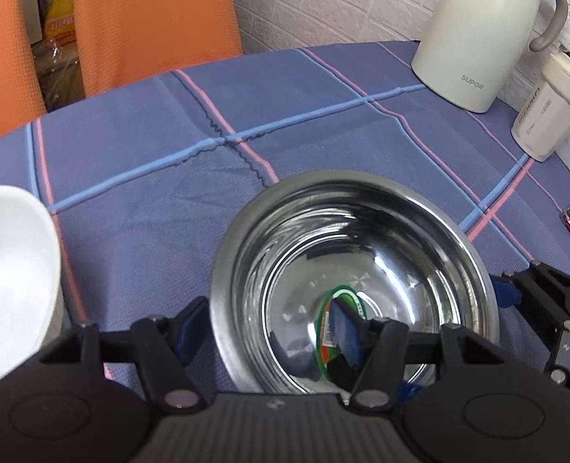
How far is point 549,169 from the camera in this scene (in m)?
0.336

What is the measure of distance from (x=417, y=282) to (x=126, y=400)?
6.21 inches

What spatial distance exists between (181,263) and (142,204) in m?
0.049

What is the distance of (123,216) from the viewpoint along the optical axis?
18.3 cm

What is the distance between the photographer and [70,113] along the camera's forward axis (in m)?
0.225

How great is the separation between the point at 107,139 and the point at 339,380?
0.741 feet

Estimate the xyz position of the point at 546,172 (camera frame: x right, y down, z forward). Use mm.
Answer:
(358, -79, 331)

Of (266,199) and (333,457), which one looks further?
(266,199)

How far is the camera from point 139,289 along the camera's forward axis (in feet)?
0.526

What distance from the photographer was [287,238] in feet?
0.508

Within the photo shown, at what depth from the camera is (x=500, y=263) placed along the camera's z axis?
8.66 inches

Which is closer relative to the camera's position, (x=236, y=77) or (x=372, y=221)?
(x=372, y=221)

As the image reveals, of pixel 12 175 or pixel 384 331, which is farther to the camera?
pixel 12 175

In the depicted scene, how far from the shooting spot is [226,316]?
0.114m

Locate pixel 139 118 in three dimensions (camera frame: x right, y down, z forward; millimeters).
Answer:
(-118, -92, 233)

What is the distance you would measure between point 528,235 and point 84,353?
0.339 metres

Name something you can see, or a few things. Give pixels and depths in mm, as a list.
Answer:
- steel bowl (355,266): 175 mm
- table (312,119): 269 mm

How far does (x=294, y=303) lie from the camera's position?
161mm
